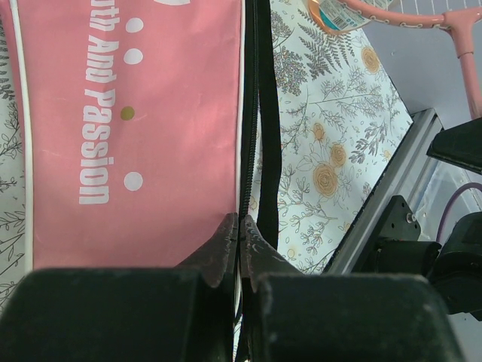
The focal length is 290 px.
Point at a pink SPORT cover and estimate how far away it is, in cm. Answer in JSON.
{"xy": [129, 83], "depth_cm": 16.5}
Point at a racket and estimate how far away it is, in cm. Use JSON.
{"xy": [456, 16], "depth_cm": 18.9}
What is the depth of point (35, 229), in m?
0.147
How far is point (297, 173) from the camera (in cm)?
31.3
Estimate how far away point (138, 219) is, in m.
0.152
